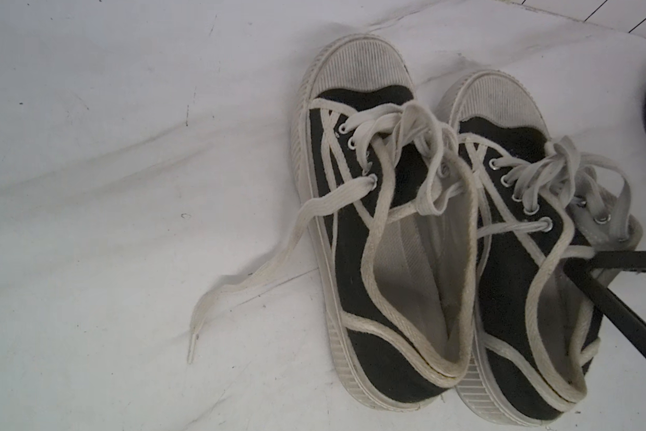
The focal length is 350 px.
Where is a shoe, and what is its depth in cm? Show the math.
Position in the image: (557, 216)
Opposite edges: (536, 105), (555, 418)
Span in the image = √((555 - 536)² + (418 - 105)²) = 314 px
Real span ≈ 22.6 cm
Depth = focal length × real span / span in the image = 350 × 22.6 / 314 = 25.2 cm
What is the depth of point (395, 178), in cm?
22.4
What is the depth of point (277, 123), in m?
0.267
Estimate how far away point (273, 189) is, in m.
0.258
